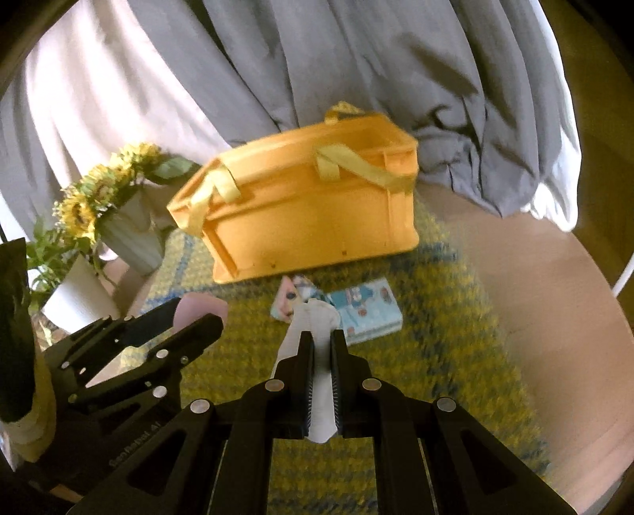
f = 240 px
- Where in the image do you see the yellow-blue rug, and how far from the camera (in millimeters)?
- [436, 336], 215 millimetres
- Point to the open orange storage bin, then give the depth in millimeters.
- [313, 214], 268 millimetres
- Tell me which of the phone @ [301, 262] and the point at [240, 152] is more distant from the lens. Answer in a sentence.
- I don't see any phone in this image.
